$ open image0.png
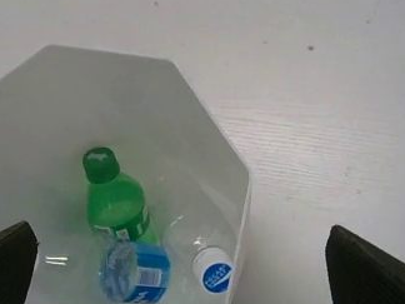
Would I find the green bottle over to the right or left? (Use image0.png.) left
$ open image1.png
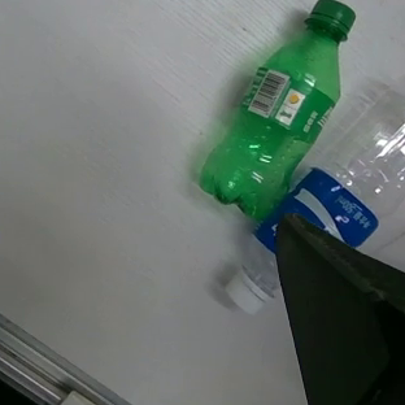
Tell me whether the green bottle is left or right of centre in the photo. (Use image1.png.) right
